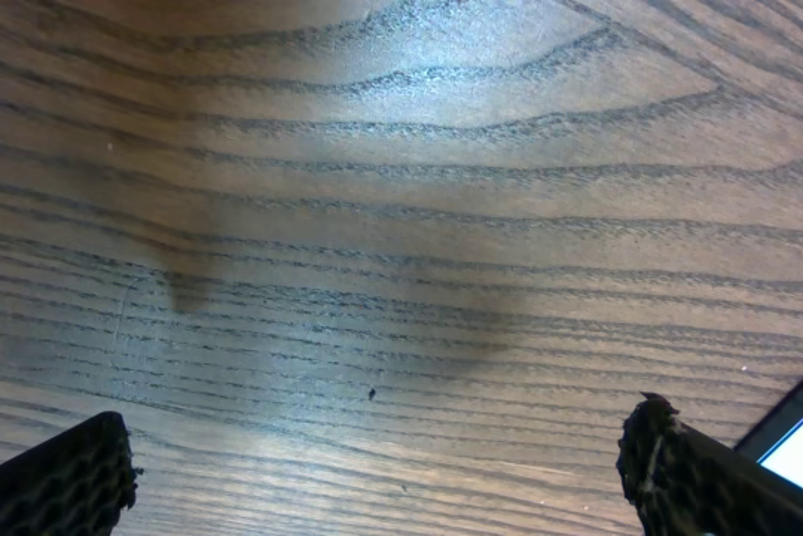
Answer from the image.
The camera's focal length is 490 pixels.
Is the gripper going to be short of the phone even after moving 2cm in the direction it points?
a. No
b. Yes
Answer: b
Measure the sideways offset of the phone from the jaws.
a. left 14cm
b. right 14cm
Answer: b
